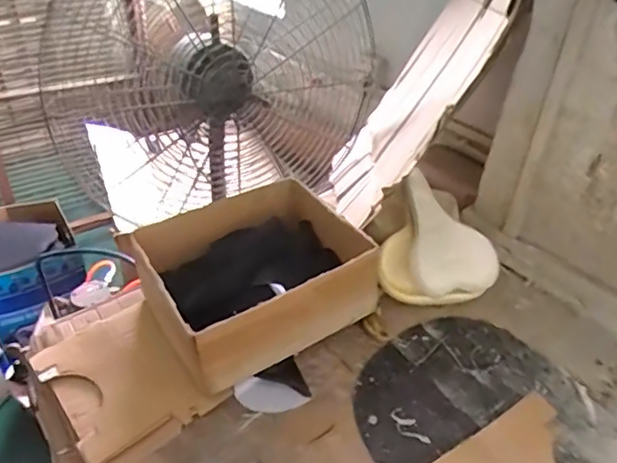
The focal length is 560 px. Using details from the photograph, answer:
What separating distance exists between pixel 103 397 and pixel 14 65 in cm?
180.2

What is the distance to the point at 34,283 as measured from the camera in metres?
1.84

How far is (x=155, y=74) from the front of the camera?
1.09 metres

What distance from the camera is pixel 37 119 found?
7.979 ft

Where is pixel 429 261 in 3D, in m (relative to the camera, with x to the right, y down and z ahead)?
(0.213, 0.053, 0.978)

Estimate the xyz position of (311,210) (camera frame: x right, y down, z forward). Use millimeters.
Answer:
(5, -39, 1032)

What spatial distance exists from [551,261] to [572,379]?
9.41 inches

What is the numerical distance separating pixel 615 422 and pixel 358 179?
0.65 metres

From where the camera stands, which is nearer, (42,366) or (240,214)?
(42,366)

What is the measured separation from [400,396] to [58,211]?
1.85 metres

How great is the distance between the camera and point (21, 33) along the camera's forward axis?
1.83 meters

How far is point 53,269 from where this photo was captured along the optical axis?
6.062 feet

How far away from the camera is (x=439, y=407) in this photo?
84.4cm

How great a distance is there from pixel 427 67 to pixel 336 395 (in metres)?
0.70

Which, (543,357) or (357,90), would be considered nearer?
(543,357)

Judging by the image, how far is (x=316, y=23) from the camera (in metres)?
1.18

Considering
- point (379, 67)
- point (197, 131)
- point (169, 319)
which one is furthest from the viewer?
point (379, 67)

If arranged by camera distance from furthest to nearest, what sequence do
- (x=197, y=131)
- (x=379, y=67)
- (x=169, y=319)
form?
(x=379, y=67)
(x=197, y=131)
(x=169, y=319)

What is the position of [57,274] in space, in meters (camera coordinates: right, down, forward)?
(-0.842, 0.145, 1.867)

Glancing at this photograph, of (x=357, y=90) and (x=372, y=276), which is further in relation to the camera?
(x=357, y=90)

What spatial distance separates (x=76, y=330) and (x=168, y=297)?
0.924 feet

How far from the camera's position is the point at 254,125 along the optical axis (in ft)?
3.89

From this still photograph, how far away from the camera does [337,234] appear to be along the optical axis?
1034 mm
